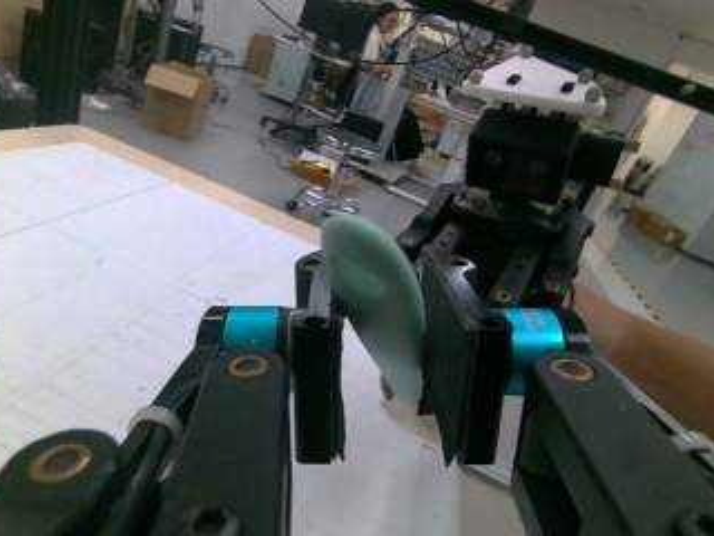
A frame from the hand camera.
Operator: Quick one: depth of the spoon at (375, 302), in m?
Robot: 0.09 m
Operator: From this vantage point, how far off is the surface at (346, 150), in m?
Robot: 2.13 m
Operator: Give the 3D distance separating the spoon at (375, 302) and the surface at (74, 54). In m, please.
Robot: 1.42 m
